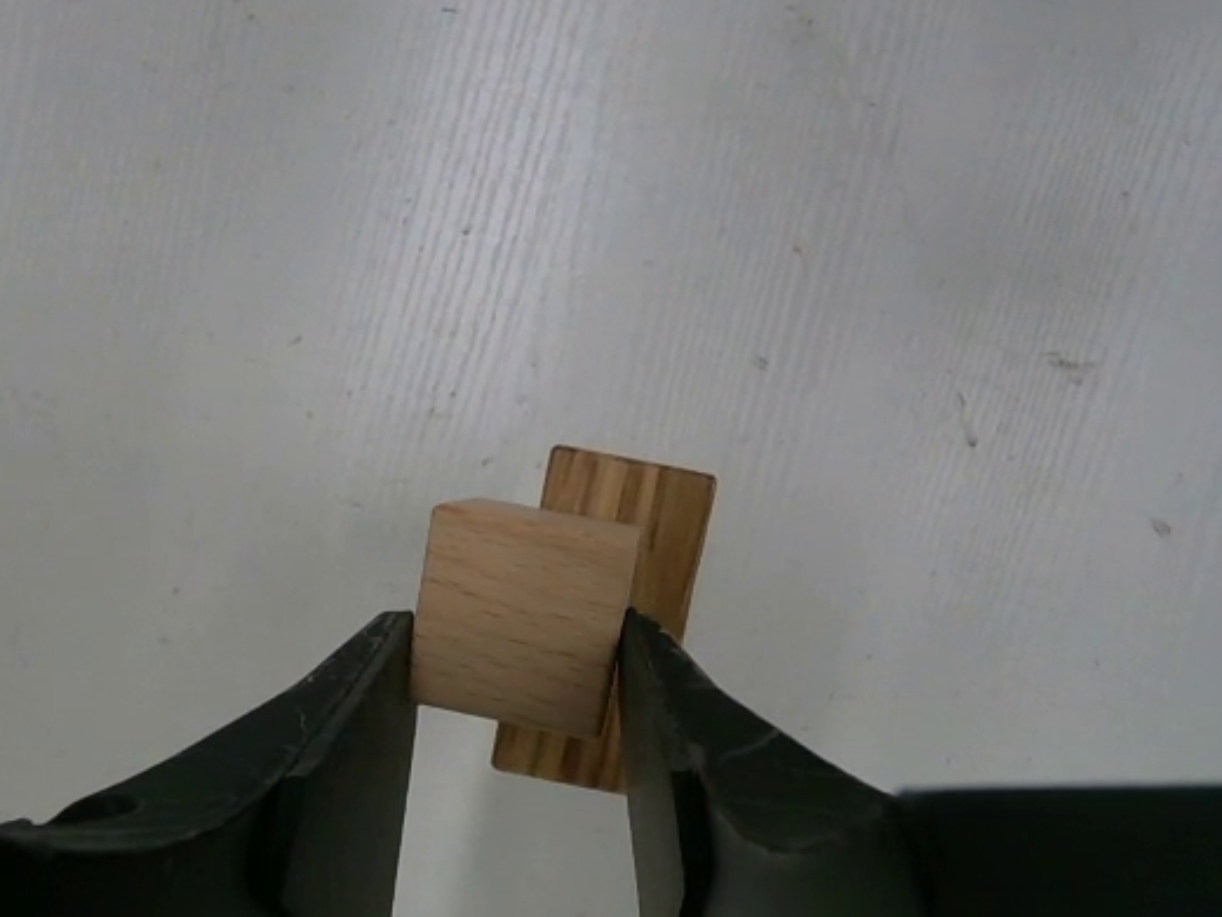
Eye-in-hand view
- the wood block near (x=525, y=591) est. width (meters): 0.029
